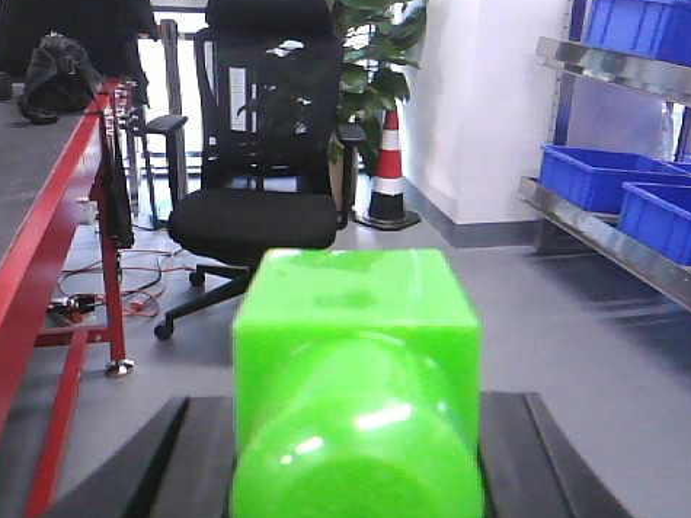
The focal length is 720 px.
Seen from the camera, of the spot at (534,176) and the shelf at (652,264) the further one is the spot at (534,176).
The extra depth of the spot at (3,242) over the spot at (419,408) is 0.88m.
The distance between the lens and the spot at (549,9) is 2.59m.
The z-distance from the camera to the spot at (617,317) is 2.45m.
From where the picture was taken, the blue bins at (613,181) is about 2.38m away.
